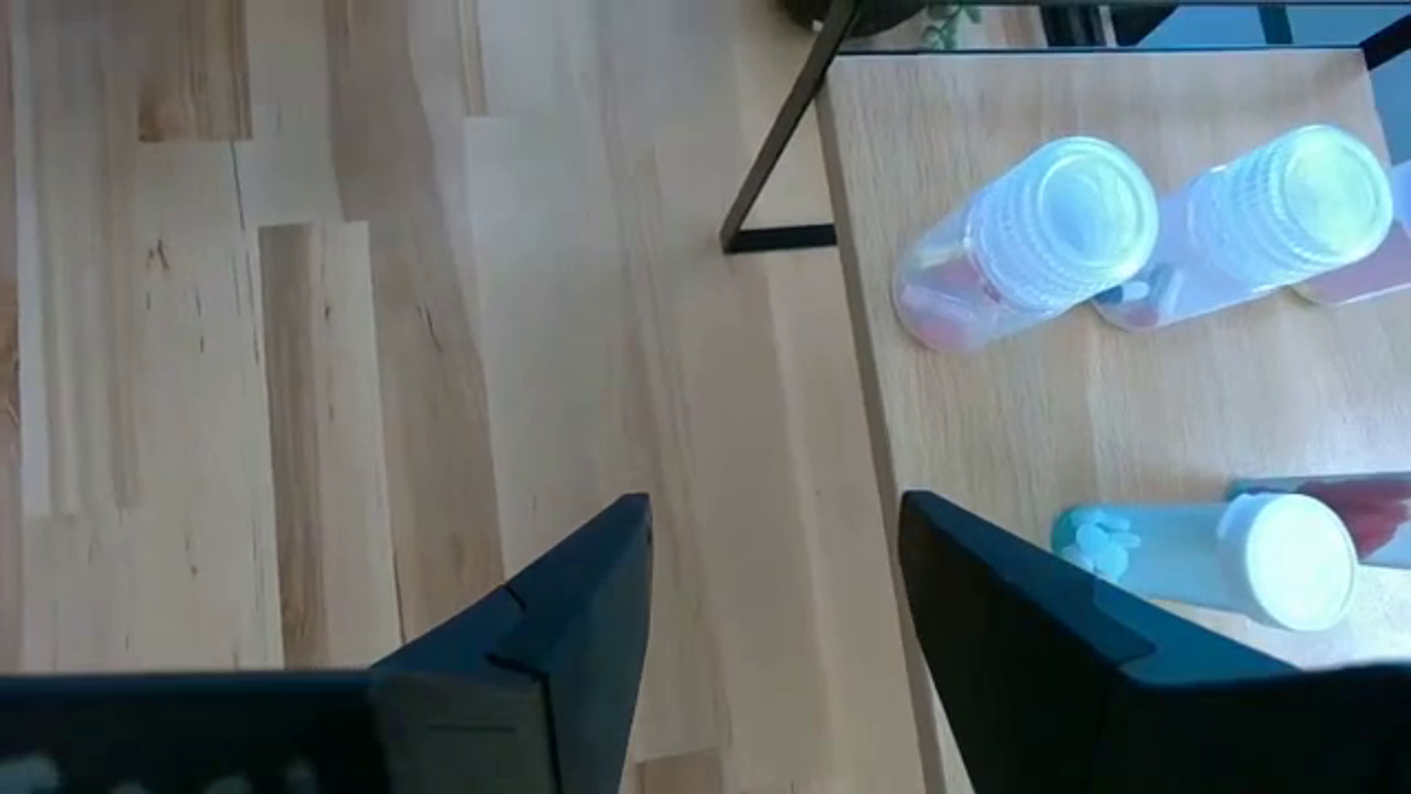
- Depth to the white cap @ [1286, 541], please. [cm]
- The estimated depth of the white cap @ [1286, 541] from the camera is 13.7 cm.
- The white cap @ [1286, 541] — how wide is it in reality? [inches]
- Width-wise, the white cap @ [1286, 541] comes in at 1.1 in.
